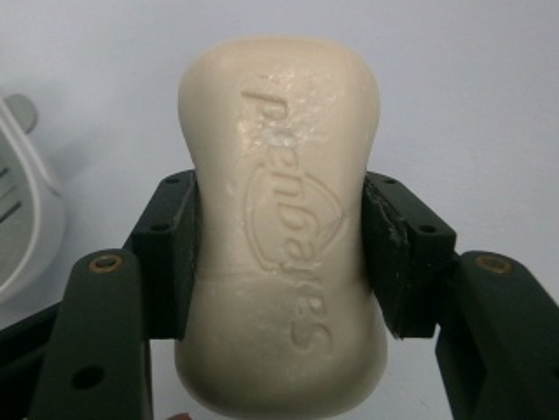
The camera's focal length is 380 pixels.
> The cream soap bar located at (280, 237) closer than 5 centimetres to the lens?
No
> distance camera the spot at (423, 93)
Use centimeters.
22.1 centimetres
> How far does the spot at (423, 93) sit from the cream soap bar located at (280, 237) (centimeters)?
16.8 centimetres
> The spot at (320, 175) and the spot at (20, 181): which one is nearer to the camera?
The spot at (320, 175)
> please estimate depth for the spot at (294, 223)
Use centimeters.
9.2 centimetres
